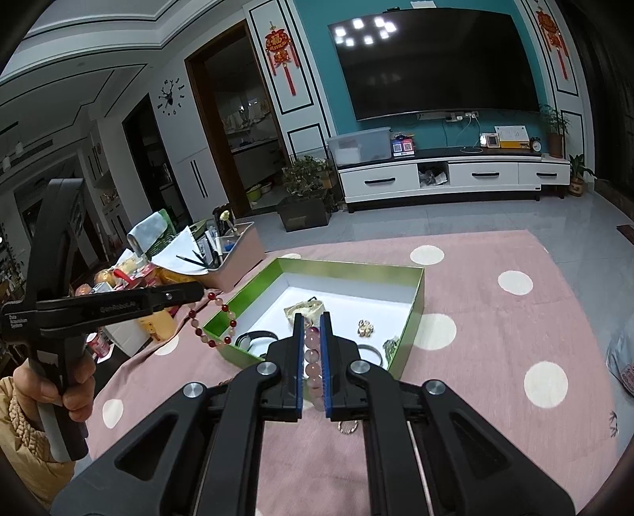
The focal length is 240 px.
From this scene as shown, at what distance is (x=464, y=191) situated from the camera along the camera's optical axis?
1.52 m

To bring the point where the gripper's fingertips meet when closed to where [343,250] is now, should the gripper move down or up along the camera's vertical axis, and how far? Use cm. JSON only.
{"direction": "up", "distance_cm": 5.4}

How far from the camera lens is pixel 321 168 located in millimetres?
1940

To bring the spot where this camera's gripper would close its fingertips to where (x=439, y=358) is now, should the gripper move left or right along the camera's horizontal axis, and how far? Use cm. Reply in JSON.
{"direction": "right", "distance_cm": 15.9}

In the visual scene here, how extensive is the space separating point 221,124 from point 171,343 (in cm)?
278.0

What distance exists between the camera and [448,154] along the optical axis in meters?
1.45

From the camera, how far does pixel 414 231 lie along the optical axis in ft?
4.75

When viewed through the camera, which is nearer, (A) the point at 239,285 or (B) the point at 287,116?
(A) the point at 239,285

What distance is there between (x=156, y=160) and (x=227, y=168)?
1914 millimetres

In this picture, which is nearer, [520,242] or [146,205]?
[520,242]

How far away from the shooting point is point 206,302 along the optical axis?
1.703 ft

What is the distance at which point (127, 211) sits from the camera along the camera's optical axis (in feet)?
9.25

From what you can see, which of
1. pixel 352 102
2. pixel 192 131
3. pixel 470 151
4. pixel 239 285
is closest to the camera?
pixel 239 285

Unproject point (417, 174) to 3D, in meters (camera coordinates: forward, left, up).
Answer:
(1.588, -0.752, 0.603)

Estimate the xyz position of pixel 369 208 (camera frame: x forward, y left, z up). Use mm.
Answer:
(1903, -451, 394)

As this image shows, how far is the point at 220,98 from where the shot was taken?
3.27 meters

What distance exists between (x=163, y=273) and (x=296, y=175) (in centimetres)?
165.7

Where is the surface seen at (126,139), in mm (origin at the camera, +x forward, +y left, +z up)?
(2620, 2922, 1838)

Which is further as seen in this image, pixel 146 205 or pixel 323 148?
pixel 146 205

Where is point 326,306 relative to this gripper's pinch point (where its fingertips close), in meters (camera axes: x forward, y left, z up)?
(0.287, -0.021, -0.048)

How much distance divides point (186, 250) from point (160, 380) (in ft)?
1.12

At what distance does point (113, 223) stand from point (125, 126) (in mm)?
1678

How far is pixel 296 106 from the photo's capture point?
185.4 centimetres

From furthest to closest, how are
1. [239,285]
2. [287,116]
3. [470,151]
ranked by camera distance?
[287,116], [470,151], [239,285]

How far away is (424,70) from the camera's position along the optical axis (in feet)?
4.33

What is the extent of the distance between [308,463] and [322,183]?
6.522 ft

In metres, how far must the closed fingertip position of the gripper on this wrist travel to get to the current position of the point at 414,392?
0.07
